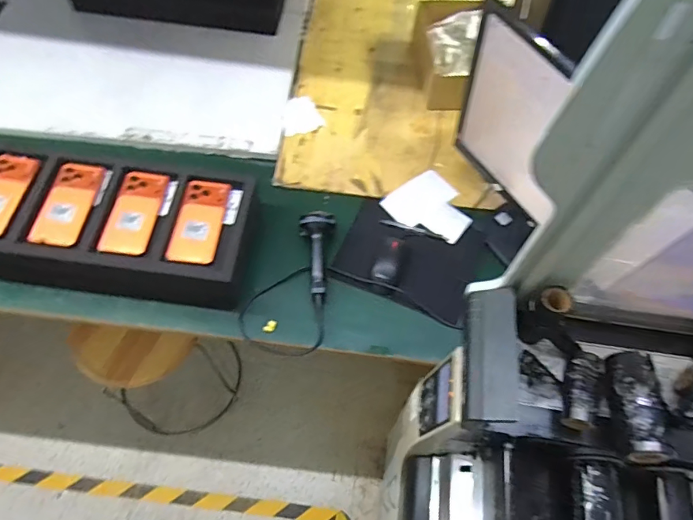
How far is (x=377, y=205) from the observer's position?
939 millimetres

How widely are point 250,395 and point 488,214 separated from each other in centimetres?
94.6

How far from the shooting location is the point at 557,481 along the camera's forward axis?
0.520 m

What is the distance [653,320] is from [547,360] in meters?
0.142

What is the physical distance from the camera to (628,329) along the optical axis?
56.6cm

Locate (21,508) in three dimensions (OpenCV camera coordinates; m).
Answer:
(-0.940, 0.721, 1.280)

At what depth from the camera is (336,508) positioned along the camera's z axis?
1.304 metres

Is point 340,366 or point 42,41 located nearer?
point 42,41

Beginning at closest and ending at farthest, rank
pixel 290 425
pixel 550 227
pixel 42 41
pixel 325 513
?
pixel 550 227, pixel 42 41, pixel 325 513, pixel 290 425

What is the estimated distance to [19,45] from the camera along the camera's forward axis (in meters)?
1.077

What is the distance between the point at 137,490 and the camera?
131.2cm

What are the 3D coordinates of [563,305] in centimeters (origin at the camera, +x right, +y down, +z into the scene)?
(23.5, 5.1, 49.6)

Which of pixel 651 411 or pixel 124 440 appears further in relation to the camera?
pixel 124 440

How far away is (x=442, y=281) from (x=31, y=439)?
1.340 metres

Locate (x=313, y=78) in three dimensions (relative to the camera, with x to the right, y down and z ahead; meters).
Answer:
(-0.073, -0.405, 1.109)

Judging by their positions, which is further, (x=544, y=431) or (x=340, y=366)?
(x=340, y=366)

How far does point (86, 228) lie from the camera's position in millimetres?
787

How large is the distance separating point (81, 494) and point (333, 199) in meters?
1.164

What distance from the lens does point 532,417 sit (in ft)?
1.648

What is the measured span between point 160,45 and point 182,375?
3.090 feet

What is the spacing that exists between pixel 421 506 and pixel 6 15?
1345mm

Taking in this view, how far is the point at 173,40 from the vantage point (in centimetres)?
112.8

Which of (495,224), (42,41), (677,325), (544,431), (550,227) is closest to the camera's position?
(550,227)
